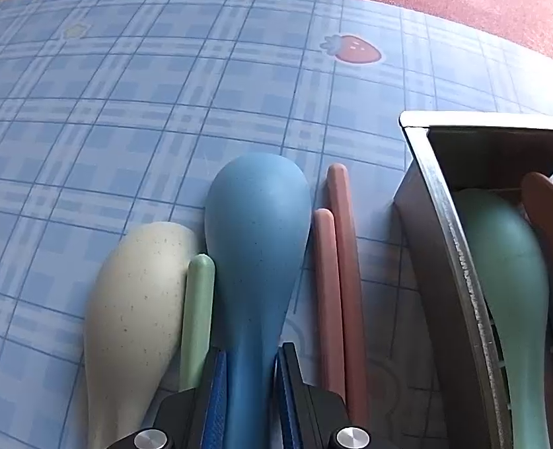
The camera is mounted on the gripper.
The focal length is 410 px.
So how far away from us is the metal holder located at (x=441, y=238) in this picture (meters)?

0.111 m.

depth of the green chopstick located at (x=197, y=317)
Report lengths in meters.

0.114 m.

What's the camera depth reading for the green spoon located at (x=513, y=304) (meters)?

0.119 m.

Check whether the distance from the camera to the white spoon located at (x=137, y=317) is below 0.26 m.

Yep.

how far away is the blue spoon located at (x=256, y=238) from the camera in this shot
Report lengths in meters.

0.122 m.

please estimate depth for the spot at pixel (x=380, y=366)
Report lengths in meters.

0.125 m.

